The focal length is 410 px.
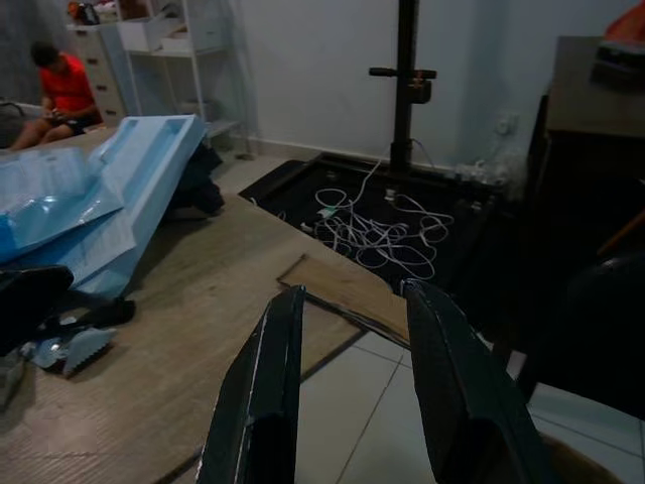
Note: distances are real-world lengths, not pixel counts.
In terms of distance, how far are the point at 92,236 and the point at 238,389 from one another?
1.025ft

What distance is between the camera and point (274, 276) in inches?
13.22

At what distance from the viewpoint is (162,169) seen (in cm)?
35.6

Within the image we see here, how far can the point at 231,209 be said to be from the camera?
43.9cm

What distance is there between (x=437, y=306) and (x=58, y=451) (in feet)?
0.773

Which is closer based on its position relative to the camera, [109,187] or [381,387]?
[381,387]

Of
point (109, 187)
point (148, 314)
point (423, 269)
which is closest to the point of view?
point (148, 314)

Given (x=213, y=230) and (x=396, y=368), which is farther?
(x=213, y=230)

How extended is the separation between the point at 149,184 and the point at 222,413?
32.1 cm

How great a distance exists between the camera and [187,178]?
379mm

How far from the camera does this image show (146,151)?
0.381 meters

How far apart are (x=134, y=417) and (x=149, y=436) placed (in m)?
0.017

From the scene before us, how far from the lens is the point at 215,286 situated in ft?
1.085

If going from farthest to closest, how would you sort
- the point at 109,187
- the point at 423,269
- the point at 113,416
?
1. the point at 423,269
2. the point at 109,187
3. the point at 113,416

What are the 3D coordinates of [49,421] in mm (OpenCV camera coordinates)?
(-155, 102, 241)

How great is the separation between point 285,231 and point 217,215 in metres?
0.085

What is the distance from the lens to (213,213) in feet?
1.421

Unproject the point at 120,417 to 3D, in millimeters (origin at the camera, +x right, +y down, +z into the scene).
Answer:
(-114, 100, 239)

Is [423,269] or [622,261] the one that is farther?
[423,269]

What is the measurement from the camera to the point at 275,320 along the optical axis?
0.088 meters

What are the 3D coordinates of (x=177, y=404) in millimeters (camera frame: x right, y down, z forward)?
(-82, 94, 243)

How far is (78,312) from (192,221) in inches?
5.50

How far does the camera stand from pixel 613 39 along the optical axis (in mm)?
1053
